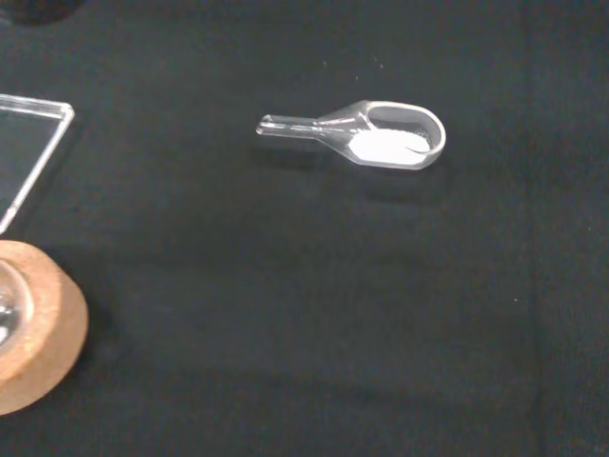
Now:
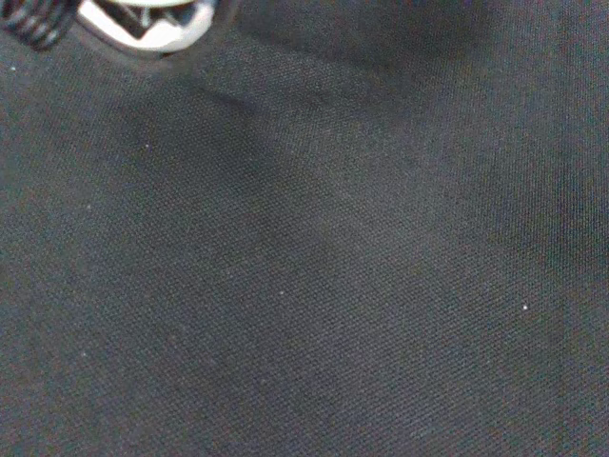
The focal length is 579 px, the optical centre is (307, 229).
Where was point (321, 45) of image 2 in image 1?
[411, 196]
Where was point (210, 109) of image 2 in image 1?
[367, 232]
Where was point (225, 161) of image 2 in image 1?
[377, 254]
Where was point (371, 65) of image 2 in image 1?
[436, 202]
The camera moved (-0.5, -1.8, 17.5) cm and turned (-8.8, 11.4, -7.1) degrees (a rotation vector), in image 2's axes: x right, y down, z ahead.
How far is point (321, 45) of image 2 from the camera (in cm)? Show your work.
In image 1: (411, 196)
Lens distortion: small
Corrected for the turn = (411, 196) rotated by (8.8, -11.4, 7.1) degrees = (304, 113)
Disparity in y = 113 - 45 = 68 px
Pixels from centre = 113 - 229 = -116 px
Depth = (focal length * move down - pixels from centre * move ahead) / disparity = (579 * (-1.8) - (-116) * 17.5) / 68 = (-1042.2 - (-2030)) / 68 = 987.8 / 68 = 14.5 cm
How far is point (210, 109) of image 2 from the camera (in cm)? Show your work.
In image 1: (367, 232)
Lens distortion: small
Corrected for the turn = (367, 232) rotated by (8.8, -11.4, 7.1) degrees = (256, 143)
Disparity in x = 256 - 210 = 46 px
Pixels from centre = 256 - 307 = -51 px
Depth = (focal length * move right - pixels from centre * move ahead) / disparity = (579 * (-0.5) - (-51) * 17.5) / 46 = (-289.5 - (-892.5)) / 46 = 603 / 46 = 13.1 cm
